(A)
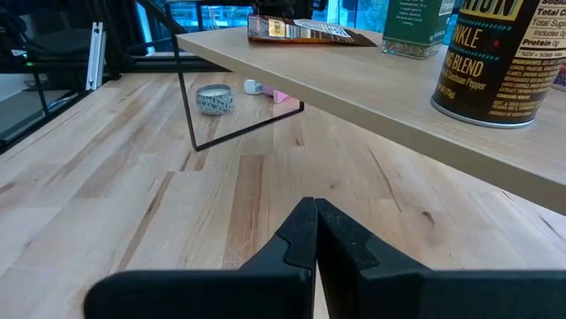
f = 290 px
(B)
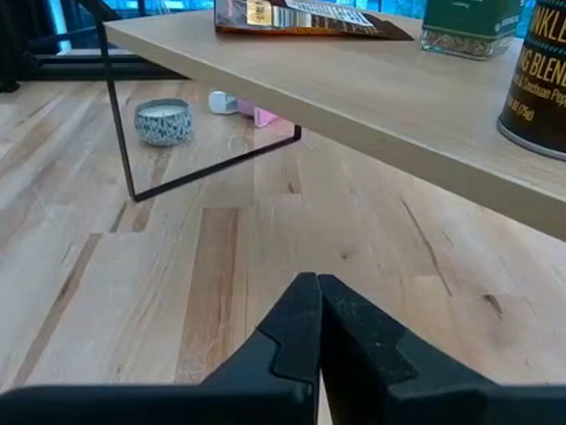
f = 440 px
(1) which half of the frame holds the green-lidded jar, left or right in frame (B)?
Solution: right
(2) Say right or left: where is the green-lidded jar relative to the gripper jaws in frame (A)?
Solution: right
